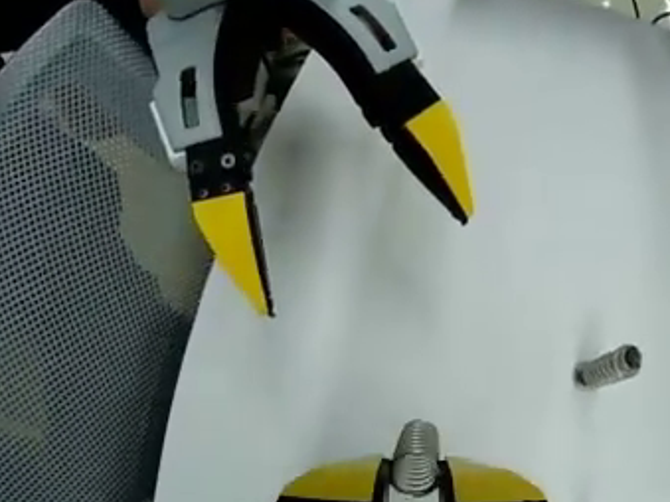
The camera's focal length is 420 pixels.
Prompt: What depth would a depth sensor at the camera report for the surface at [135, 155] in inches?
Response: 9

Prompt: Please report the distance between the lens and the surface at [451, 382]. In inches, please.
Response: 8

Prompt: How far is the surface at [313, 153] from the surface at [451, 382] in inches?
Response: 7

Prompt: Please report the distance between the lens and the surface at [313, 153]. In inches, please.
Response: 11

Prompt: What's the depth to the surface at [489, 307] in inches?
Response: 9

Prompt: Where along the depth axis is the surface at [558, 410], counting from the camera in inches?
Response: 8

Prompt: Quick check: how far is the surface at [206, 421] from the surface at [489, 307] in inches?
Response: 7

Prompt: Is the surface at [206, 421] nearer to the camera than the surface at [574, 131], or the other way round?
Response: surface at [206, 421]

